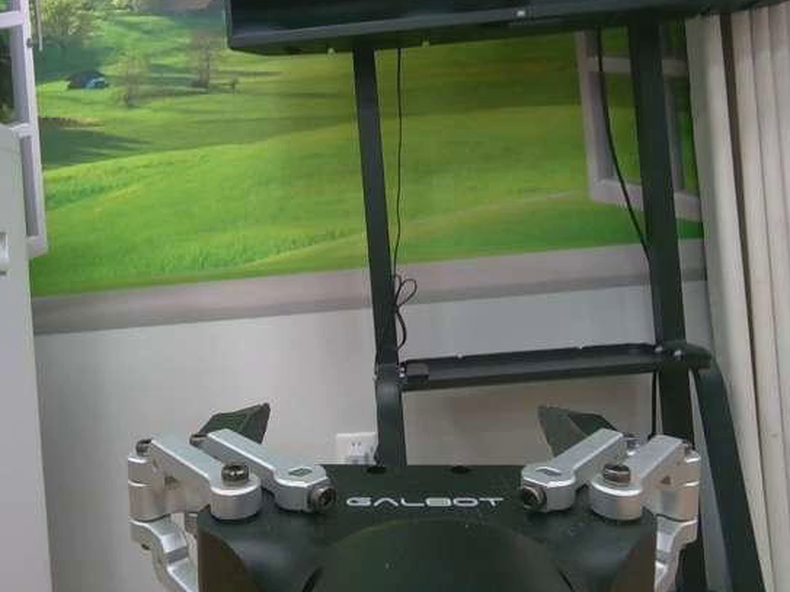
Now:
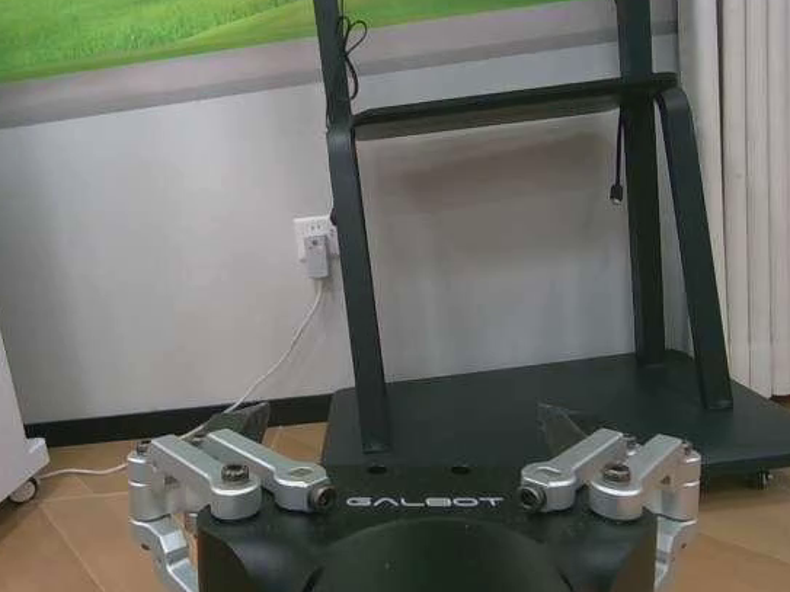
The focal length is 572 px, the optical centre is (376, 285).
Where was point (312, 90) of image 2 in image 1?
[361, 315]
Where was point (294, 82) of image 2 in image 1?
[346, 306]
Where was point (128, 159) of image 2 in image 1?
[185, 367]
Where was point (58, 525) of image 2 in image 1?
out of view
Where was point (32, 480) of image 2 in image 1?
out of view
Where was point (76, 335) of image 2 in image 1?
[116, 530]
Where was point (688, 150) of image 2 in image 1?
[723, 423]
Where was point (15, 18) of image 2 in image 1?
[99, 238]
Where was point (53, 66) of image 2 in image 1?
[126, 280]
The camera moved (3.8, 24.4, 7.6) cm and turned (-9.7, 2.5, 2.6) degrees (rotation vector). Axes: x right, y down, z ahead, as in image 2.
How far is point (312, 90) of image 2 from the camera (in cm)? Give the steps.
In image 1: (361, 315)
Lens distortion: small
Without the rotation = (361, 315) rotated by (9.7, -2.5, -2.6) degrees = (335, 219)
Disparity in y = 219 - 90 = 129 px
Pixels from centre = 219 - 285 = -66 px
Depth = (focal length * move down - pixels from centre * move ahead) / disparity = (572 * 24.4 - (-66) * 7.6) / 129 = (13956.8 - (-501.6)) / 129 = 14458.4 / 129 = 112.1 cm
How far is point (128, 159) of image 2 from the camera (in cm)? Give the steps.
In image 1: (185, 367)
Lens distortion: small
Without the rotation = (185, 367) rotated by (9.7, -2.5, -2.6) degrees = (161, 279)
Disparity in y = 279 - 159 = 120 px
Pixels from centre = 279 - 285 = -6 px
Depth = (focal length * move down - pixels from centre * move ahead) / disparity = (572 * 24.4 - (-6) * 7.6) / 120 = (13956.8 - (-45.6)) / 120 = 14002.4 / 120 = 116.7 cm
